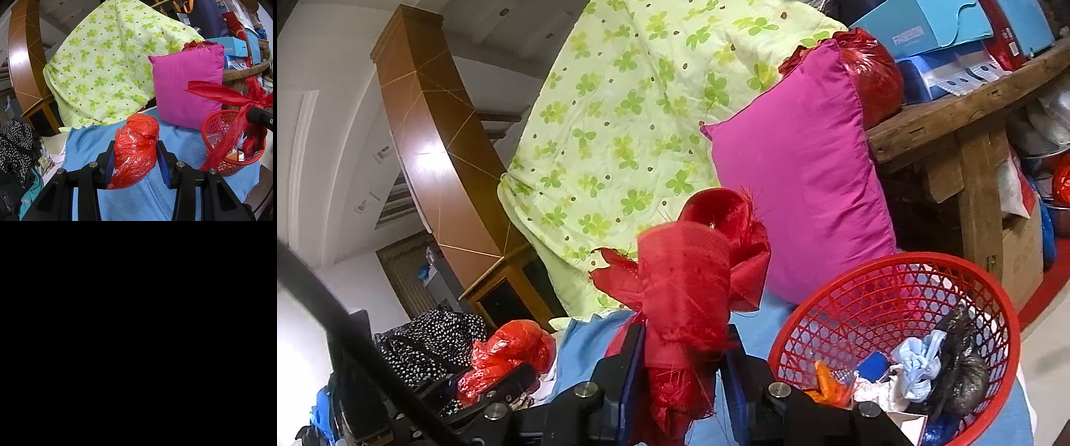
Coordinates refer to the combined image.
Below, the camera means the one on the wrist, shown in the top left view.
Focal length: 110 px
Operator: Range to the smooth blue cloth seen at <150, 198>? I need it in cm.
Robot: Approximately 26.8cm.
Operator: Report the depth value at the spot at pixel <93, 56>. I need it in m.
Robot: About 0.961m from the camera.
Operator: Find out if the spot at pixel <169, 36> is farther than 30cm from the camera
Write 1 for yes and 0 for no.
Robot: 1
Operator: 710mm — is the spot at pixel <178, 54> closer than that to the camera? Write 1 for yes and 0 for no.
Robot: 1
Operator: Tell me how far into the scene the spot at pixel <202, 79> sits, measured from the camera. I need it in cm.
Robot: Looks like 34.8cm.
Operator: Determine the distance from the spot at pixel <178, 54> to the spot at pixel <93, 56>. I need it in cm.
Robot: It comes to 85.6cm.
